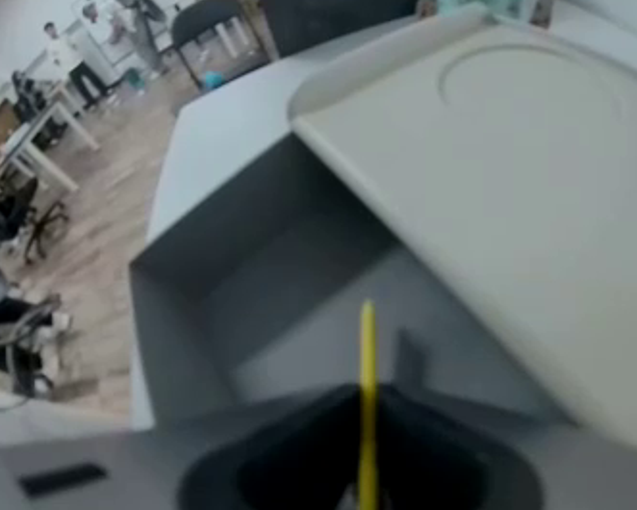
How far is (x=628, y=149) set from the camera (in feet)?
0.21

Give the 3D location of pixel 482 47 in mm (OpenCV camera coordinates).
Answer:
(81, -108, 112)

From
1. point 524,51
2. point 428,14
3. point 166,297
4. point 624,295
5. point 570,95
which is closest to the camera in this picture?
point 624,295

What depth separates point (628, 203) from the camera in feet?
0.19

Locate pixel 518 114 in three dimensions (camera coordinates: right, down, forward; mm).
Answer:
(76, -55, 88)

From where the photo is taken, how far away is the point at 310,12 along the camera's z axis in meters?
0.31

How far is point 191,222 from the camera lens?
145 millimetres

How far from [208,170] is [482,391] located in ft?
0.93

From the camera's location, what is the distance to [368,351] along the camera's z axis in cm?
11.6

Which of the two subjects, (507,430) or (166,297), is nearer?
(507,430)

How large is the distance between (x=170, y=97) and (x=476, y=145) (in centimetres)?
382.6

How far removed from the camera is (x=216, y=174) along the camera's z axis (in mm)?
267

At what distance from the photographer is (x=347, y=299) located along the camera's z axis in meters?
0.15

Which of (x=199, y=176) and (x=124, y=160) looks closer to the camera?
(x=199, y=176)

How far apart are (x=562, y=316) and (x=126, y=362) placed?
1762 mm

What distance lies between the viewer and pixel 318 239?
16.8cm

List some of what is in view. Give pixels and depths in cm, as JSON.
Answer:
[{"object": "open grey box", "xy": [203, 224], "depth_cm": 14.9}, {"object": "beige lid", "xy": [620, 253], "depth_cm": 5.5}, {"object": "thin yellow stick", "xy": [364, 349], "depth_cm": 11.7}]

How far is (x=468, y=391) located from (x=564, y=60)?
164mm
